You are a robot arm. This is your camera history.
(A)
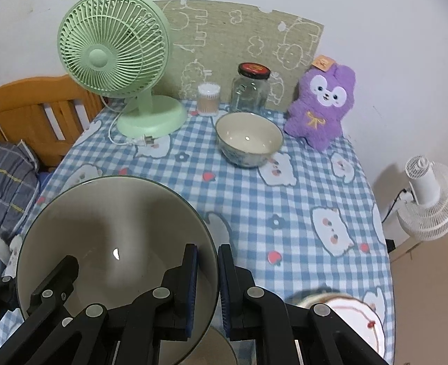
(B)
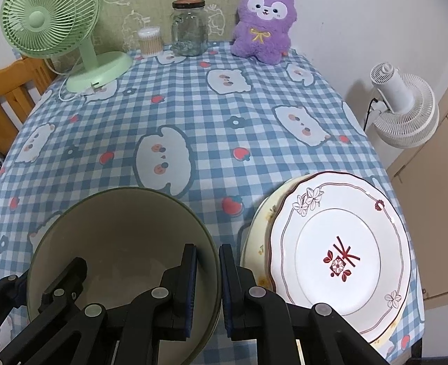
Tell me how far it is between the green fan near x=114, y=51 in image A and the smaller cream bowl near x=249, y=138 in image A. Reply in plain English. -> About 29.8 cm.
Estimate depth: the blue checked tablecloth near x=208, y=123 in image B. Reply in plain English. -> Somewhere near 31.3 cm.
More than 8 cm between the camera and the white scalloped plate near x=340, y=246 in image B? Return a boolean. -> true
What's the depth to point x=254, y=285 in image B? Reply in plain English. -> It's 8.3 cm away.
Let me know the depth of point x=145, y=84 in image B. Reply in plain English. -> 37.0 cm.
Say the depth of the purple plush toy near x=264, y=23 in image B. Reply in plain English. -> The depth is 37.3 cm.
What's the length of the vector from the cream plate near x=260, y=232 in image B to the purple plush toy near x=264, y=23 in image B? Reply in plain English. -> Close to 44.3 cm.
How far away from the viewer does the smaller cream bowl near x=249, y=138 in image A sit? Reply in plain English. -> I'd estimate 42.7 cm.
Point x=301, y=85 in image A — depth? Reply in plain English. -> Close to 45.1 cm.
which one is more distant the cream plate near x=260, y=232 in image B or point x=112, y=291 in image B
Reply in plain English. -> My answer is the cream plate near x=260, y=232 in image B.
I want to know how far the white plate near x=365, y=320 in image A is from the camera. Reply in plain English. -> Depth: 20.1 cm.
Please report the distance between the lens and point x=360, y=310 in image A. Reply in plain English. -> Maybe 20.7 cm.
